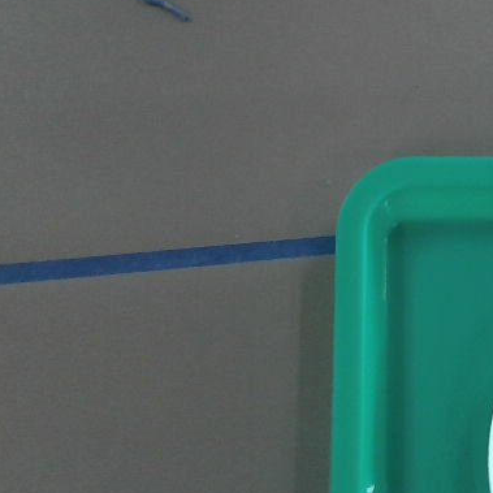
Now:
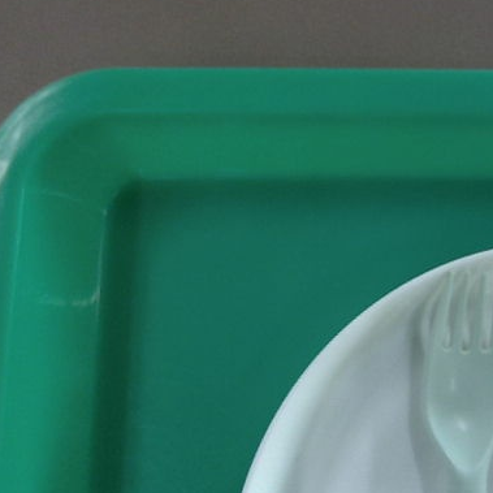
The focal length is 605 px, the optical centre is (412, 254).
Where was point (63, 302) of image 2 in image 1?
[375, 297]
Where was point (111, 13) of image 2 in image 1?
[372, 111]
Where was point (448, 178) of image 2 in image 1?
out of view
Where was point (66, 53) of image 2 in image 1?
[346, 137]
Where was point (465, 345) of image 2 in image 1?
out of view
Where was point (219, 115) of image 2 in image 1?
[475, 187]
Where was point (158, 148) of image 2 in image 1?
[425, 203]
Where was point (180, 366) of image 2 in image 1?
[433, 336]
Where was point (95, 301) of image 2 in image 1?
[384, 296]
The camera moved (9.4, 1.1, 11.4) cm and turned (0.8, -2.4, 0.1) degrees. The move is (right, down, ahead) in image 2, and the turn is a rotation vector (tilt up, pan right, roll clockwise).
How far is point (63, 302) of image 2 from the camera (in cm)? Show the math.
In image 1: (375, 297)
Lens distortion: small
Without the rotation = (375, 297) rotated by (-0.8, 2.4, -0.1) degrees = (400, 305)
Disparity in x = 400 - 63 = 337 px
Pixels from centre = 400 - 412 = -12 px
Depth = (focal length × move right - pixels from centre × move ahead) / disparity = (605 × 9.4 - (-12) × 11.4) / 337 = (5687 - (-136.8)) / 337 = 5823.8 / 337 = 17.3 cm
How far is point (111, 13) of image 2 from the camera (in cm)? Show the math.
In image 1: (372, 111)
Lens distortion: small
Without the rotation = (372, 111) rotated by (-0.8, 2.4, -0.1) degrees = (397, 120)
Disparity in x = 397 - 111 = 286 px
Pixels from centre = 397 - 412 = -15 px
Depth = (focal length × move right - pixels from centre × move ahead) / disparity = (605 × 9.4 - (-15) × 11.4) / 286 = (5687 - (-171)) / 286 = 5858 / 286 = 20.5 cm
